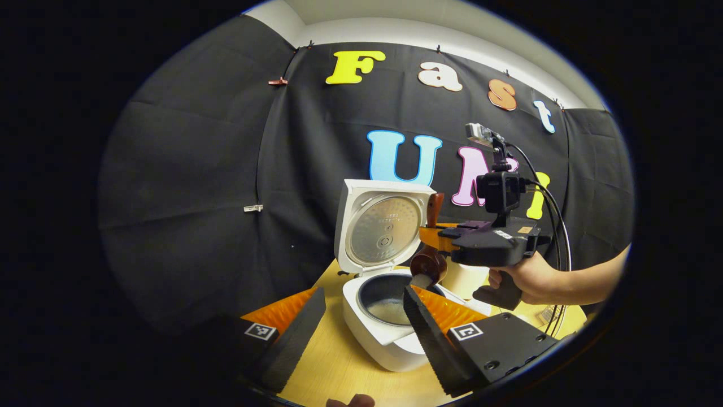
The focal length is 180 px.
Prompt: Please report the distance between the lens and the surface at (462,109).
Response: Around 65.2 cm

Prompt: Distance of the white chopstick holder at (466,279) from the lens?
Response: Around 46.0 cm

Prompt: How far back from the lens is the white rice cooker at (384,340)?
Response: Around 22.6 cm

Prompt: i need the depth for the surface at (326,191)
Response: Around 78.7 cm

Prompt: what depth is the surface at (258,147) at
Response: Around 71.0 cm

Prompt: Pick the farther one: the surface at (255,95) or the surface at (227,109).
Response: The surface at (255,95)

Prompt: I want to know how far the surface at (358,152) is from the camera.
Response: Around 74.8 cm

